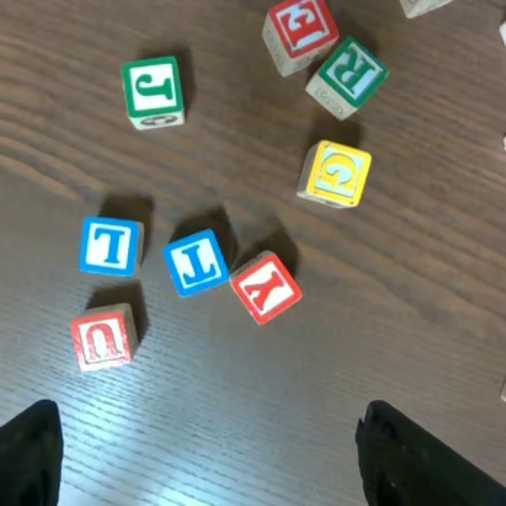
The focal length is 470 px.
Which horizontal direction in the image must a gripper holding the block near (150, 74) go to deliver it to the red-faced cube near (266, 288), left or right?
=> right
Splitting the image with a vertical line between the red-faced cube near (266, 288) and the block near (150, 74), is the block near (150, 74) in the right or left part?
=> left
